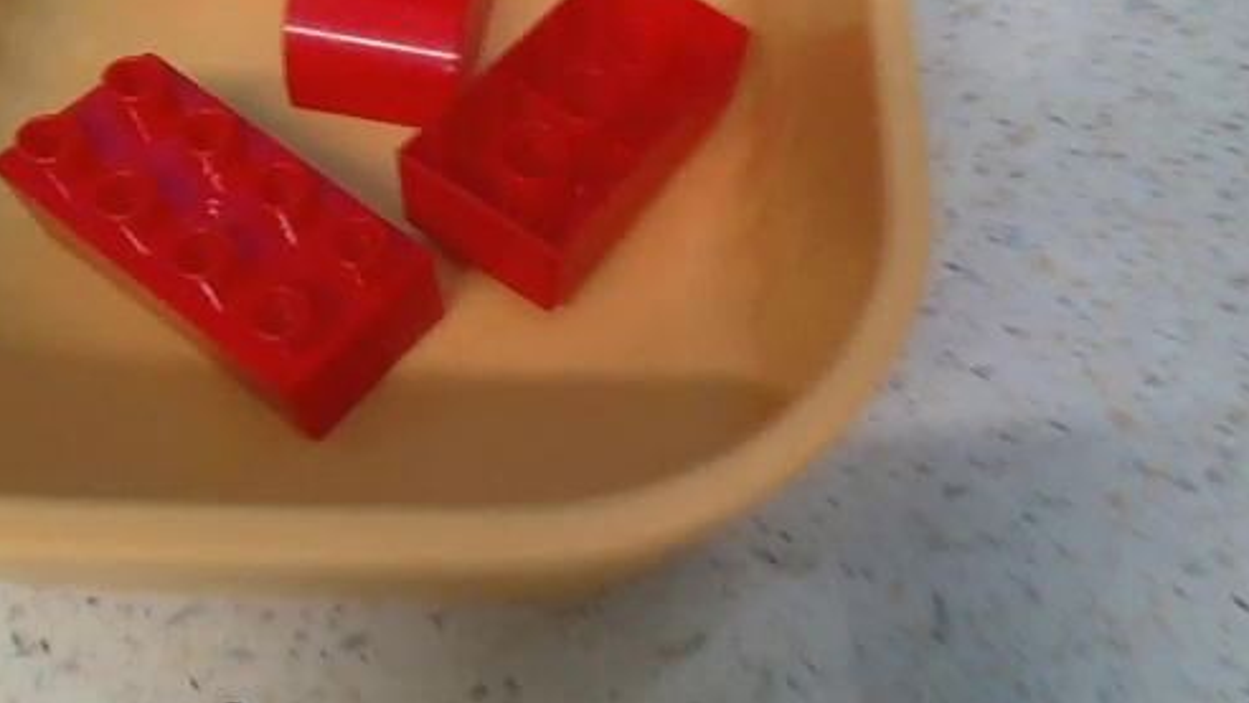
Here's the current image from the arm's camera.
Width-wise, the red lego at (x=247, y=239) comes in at 32 millimeters.
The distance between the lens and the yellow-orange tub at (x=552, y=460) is 167 millimeters.
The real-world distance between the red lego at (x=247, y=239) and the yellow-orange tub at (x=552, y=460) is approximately 59 millimeters.
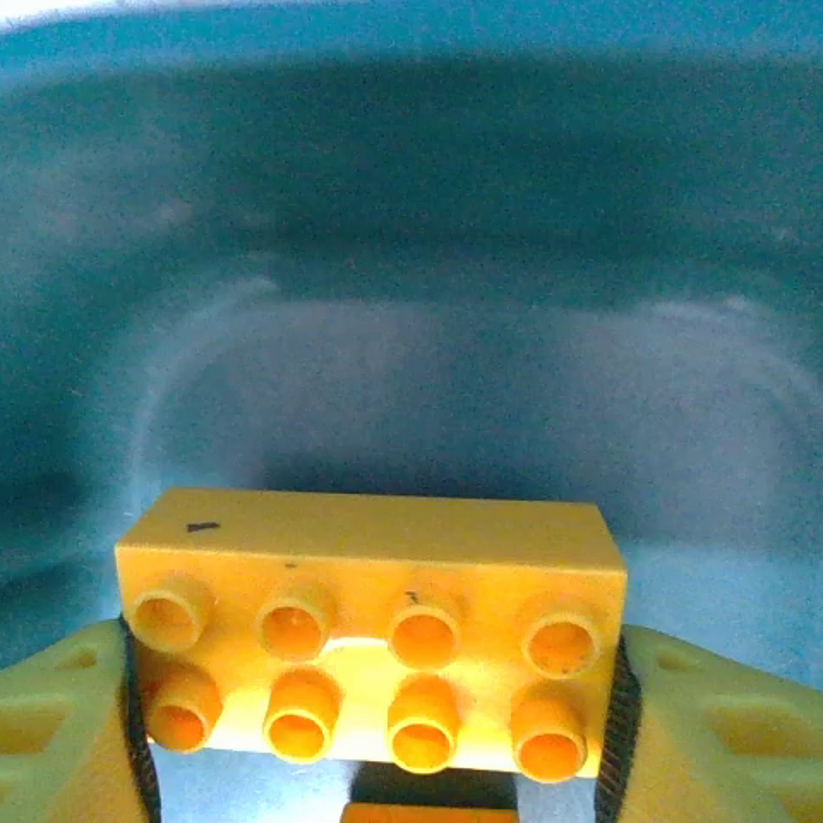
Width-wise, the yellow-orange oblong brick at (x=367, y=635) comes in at 36 millimeters.
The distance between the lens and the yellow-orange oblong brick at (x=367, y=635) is 86 millimeters.
